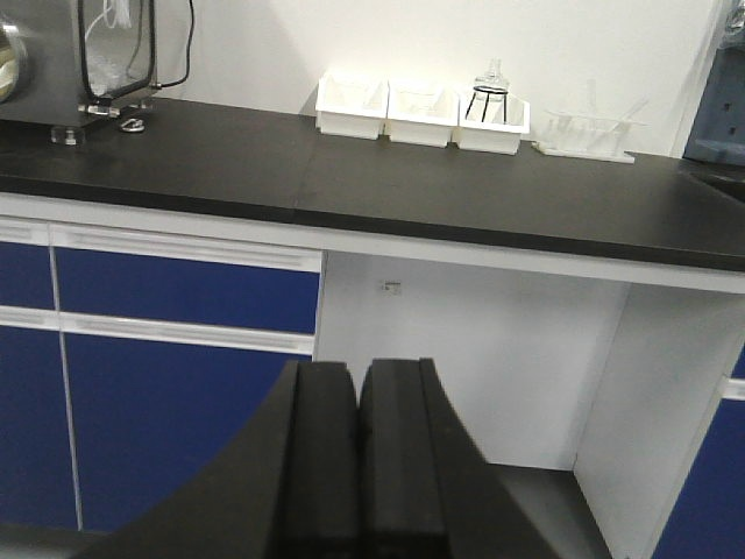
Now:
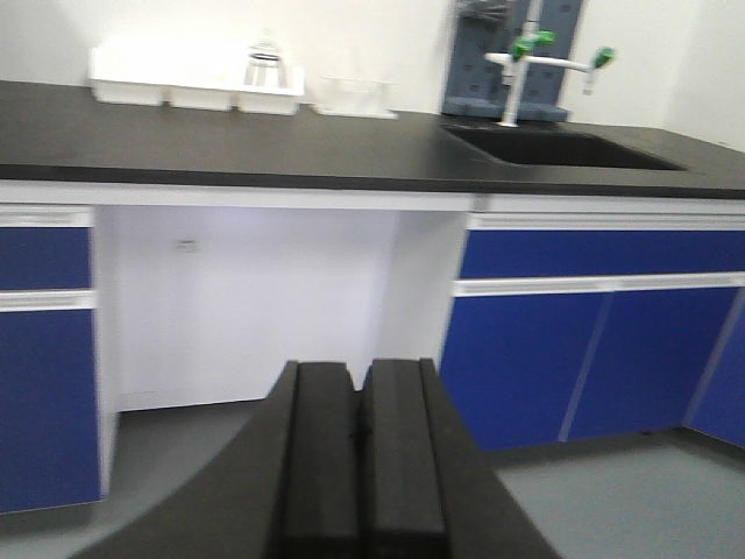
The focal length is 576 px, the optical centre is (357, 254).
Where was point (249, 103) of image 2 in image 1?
[469, 139]
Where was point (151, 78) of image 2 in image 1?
[374, 111]
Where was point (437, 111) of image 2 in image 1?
[680, 154]
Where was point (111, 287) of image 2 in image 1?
[319, 328]
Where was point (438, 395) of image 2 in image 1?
on the gripper
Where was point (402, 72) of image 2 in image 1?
[642, 109]
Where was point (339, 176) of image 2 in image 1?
[599, 240]
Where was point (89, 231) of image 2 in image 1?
[315, 276]
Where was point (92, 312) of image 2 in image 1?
[304, 360]
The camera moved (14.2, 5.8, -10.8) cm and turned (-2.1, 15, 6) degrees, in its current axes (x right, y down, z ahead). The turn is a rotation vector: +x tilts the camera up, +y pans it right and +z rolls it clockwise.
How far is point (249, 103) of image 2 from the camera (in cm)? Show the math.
In image 1: (469, 139)
Lens distortion: small
Without the rotation = (469, 139) rotated by (2.1, -15, -6) degrees = (304, 115)
Shift in x = 304 - 249 = 55 px
Pixels from centre = 304 - 357 = -53 px
Depth = (focal length × move right - pixels from centre × move ahead) / shift = (576 × 14.2 - (-53) × (-10.8)) / 55 = (8179.2 - 572.4) / 55 = 7606.8 / 55 = 138.3 cm
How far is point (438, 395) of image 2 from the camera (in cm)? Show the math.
In image 1: it moves with the camera, so can't triangulate
Estimated depth ≈ 10.3 cm
